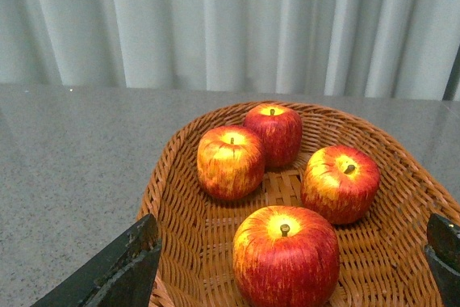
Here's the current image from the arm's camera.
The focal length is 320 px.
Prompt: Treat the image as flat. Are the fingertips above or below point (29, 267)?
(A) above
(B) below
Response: A

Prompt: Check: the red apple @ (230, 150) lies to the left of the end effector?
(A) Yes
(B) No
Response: A

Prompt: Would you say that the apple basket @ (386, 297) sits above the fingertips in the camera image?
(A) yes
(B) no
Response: B

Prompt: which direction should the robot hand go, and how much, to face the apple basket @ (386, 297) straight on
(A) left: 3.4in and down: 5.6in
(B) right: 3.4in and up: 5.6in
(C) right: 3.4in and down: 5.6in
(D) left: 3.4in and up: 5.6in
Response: C

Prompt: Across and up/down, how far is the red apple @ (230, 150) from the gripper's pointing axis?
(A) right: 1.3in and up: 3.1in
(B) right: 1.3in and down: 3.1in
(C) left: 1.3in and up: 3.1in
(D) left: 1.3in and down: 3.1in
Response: D

